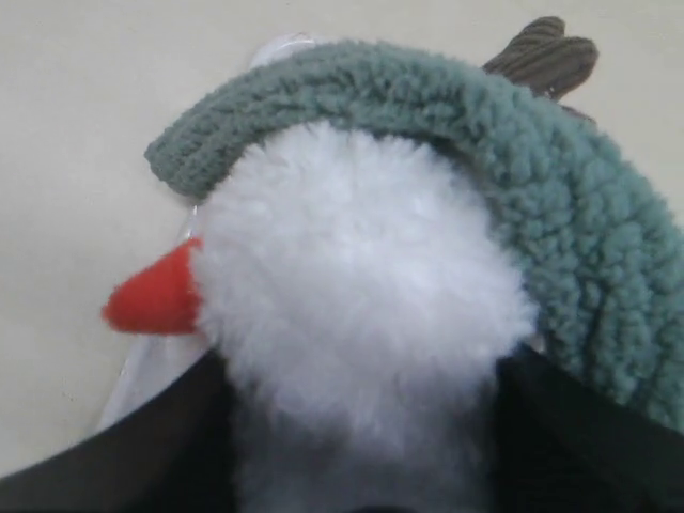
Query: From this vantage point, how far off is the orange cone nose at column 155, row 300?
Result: around 10.1 centimeters
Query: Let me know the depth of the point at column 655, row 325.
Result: around 9.6 centimeters
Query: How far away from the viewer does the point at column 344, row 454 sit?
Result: around 8.6 centimeters
